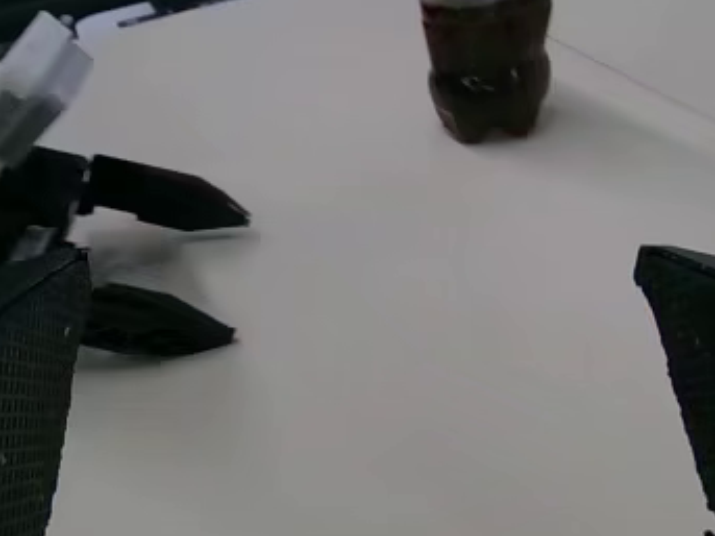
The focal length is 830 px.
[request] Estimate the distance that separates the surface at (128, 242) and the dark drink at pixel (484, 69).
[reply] About 19.6 centimeters, straight-line.
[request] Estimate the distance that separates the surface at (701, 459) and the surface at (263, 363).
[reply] About 23.9 centimeters, straight-line.
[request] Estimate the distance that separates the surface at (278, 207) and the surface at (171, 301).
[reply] About 10.2 centimeters, straight-line.
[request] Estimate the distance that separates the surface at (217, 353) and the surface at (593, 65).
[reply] About 30.6 centimeters, straight-line.
